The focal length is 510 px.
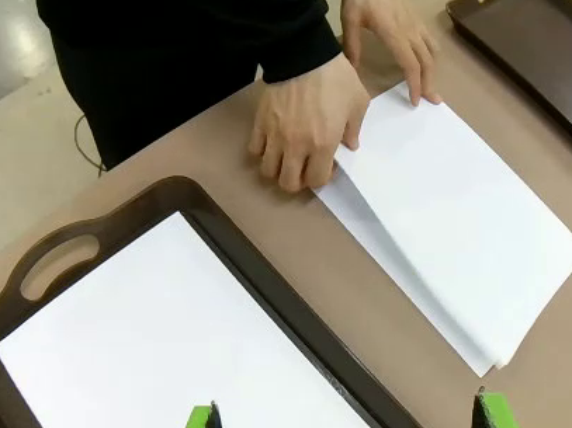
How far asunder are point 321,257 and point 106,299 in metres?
0.200

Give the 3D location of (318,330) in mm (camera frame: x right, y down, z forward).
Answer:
(27, 98, 417)

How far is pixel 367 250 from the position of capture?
47.9cm

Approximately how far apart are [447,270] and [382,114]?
0.193 meters

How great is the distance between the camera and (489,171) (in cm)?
54.7

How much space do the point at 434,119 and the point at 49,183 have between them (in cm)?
123.7

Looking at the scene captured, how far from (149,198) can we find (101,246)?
2.41 inches

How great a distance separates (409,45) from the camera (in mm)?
525

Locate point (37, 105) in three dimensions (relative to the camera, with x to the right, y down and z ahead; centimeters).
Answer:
(-83.1, -37.7, 154.0)

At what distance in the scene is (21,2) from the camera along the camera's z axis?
175.1 centimetres

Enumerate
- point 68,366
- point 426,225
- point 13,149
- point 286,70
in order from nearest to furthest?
1. point 68,366
2. point 286,70
3. point 426,225
4. point 13,149

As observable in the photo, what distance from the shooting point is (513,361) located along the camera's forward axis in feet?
1.465

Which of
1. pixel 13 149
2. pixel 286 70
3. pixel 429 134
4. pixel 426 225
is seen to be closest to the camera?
pixel 286 70

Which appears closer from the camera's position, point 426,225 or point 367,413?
point 367,413

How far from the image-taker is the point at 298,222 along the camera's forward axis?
482 millimetres

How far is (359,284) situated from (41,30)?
5.769ft

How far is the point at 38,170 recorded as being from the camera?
1.442m

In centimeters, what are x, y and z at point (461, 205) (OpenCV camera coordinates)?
(18.7, -1.2, 51.9)

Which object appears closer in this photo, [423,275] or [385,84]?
[423,275]

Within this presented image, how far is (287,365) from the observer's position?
416 mm

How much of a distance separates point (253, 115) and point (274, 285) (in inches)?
7.71

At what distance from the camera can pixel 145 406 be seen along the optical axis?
0.385 m

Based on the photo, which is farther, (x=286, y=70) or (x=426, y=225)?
(x=426, y=225)
